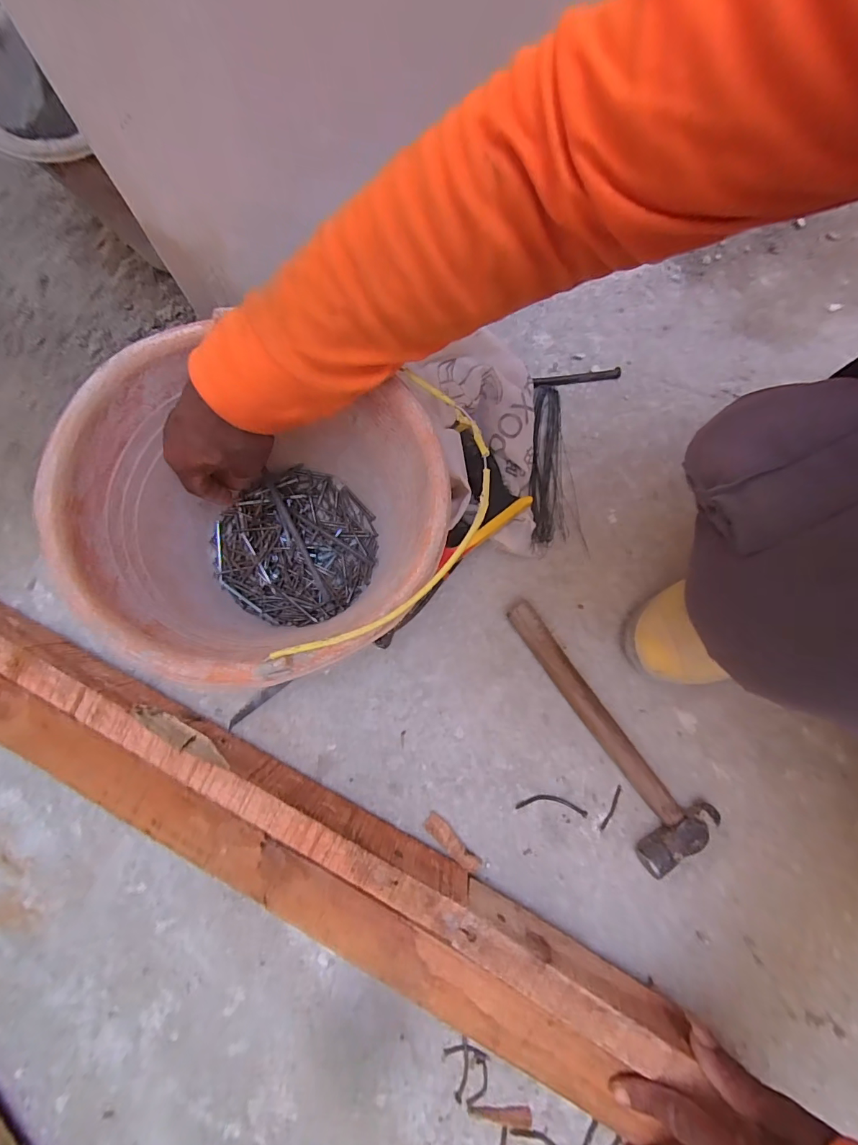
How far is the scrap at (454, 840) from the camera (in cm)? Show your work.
Edges: (428, 816), (477, 873)
Real size across the view ≈ 7.3 cm
Size in pixels = √((477 - 428)² + (873 - 816)²) = 75 px
Focal length ≈ 440 px
Depth = focal length · real size / size in pixels = 440 · 7.3 / 75 = 42.8 cm
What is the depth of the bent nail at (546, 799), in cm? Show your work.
Edges: (515, 803), (587, 812)
Real size across the view ≈ 7.4 cm
Size in pixels = √((587 - 515)² + (812 - 803)²) = 73 px
Depth = focal length · real size / size in pixels = 440 · 7.4 / 73 = 44.6 cm
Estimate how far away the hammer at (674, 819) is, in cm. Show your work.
Edges: (521, 599), (692, 856)
Real size across the view ≈ 32.2 cm
Size in pixels = √((692 - 521)² + (856 - 599)²) = 309 px
Depth = focal length · real size / size in pixels = 440 · 32.2 / 309 = 45.9 cm
